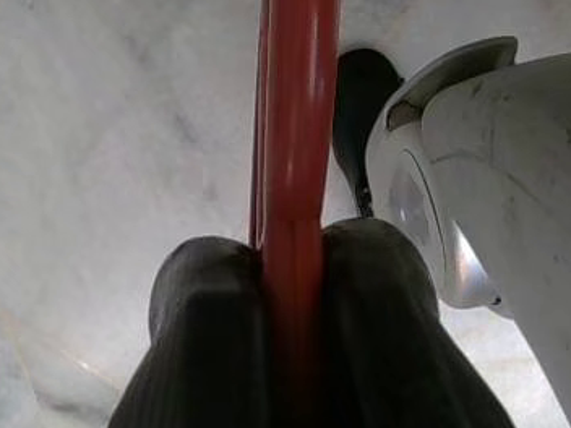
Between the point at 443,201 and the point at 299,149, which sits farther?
the point at 443,201

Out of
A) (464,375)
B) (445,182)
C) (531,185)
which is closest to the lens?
(464,375)

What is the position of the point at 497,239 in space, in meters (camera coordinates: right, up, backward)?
(0.059, -0.007, -0.188)

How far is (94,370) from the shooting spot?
66.2 centimetres

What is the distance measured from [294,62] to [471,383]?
0.039 m

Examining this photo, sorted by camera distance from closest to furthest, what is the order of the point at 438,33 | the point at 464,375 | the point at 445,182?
the point at 464,375, the point at 445,182, the point at 438,33

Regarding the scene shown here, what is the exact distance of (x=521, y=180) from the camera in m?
0.174

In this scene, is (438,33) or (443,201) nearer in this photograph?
(443,201)

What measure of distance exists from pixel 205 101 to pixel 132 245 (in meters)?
0.158

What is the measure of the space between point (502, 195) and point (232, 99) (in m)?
0.436

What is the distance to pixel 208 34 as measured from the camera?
1.922 feet

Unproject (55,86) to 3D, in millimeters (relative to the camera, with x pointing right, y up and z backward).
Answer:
(-216, 119, -604)

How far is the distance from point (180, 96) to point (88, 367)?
29.4 cm

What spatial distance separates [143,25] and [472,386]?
1.885ft

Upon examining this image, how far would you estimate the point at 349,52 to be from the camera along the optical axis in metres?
0.581

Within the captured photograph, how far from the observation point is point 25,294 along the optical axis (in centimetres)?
64.9

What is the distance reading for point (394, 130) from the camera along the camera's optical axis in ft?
1.357

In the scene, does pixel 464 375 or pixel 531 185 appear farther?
pixel 531 185

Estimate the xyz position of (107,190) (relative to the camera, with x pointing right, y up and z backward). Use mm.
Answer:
(-171, 22, -622)

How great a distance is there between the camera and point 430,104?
31.2cm

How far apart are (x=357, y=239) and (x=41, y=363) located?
0.656 m

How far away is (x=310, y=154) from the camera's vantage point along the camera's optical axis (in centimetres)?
7.6

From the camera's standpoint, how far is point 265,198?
7.9 cm
